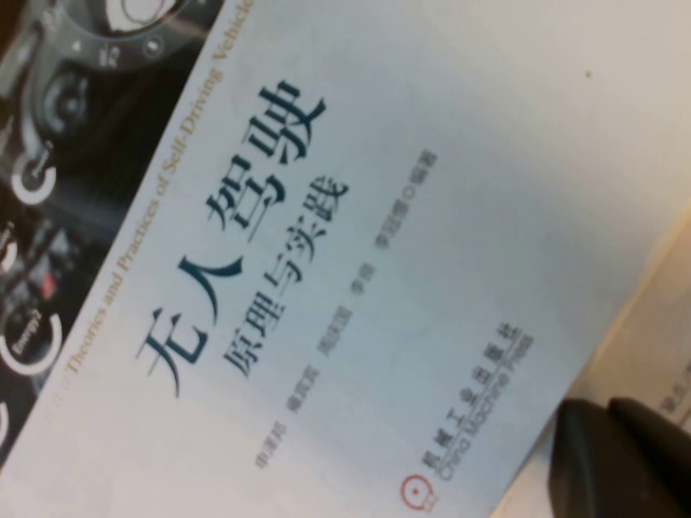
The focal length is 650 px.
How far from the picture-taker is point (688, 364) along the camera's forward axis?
122 mm

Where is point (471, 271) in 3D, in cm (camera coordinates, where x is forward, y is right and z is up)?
(12.1, 2.4, 0.0)

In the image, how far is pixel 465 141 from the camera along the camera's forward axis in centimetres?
12.2

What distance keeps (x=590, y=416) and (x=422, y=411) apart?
0.031 m

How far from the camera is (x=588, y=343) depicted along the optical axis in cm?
11.5

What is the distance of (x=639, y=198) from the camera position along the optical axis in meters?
0.113

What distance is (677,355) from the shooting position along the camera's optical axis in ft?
0.401

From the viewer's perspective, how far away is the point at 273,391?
135 millimetres

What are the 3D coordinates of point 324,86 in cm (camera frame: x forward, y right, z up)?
(13.3, -0.4, 3.8)

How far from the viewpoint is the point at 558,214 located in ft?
0.383

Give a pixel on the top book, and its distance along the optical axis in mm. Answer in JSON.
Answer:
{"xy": [356, 249], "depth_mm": 129}

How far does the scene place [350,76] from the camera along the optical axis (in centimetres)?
13.1
